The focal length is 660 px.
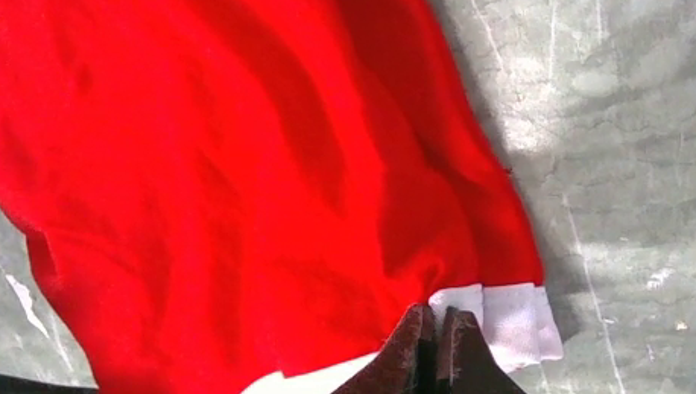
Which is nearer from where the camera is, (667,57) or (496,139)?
(667,57)

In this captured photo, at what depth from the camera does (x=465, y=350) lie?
0.355 feet

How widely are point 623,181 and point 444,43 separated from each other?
0.05 meters

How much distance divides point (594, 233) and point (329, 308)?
0.08 meters

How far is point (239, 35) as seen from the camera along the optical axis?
0.573 feet

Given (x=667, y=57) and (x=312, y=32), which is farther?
(x=312, y=32)

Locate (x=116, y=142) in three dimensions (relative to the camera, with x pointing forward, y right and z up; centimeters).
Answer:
(21.9, -6.9, 1.6)

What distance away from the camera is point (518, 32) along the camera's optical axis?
138 millimetres

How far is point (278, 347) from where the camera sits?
0.697 ft

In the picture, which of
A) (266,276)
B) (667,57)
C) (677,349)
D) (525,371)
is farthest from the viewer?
(266,276)

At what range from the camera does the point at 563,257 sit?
15.8 cm

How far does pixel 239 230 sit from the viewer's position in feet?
0.69

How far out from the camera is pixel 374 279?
0.18 m

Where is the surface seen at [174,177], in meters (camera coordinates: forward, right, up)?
(0.212, -0.051, 0.006)

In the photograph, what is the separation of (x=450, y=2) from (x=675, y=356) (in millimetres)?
101

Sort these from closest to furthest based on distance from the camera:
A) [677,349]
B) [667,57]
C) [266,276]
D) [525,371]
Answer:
1. [667,57]
2. [677,349]
3. [525,371]
4. [266,276]

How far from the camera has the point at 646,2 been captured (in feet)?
0.39

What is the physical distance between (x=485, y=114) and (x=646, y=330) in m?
0.07

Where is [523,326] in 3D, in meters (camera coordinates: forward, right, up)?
(0.165, 0.045, -0.033)

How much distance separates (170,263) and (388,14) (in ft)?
0.39

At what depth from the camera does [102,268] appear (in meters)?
0.24

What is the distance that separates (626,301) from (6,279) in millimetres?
295

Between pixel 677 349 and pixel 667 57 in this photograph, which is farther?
pixel 677 349
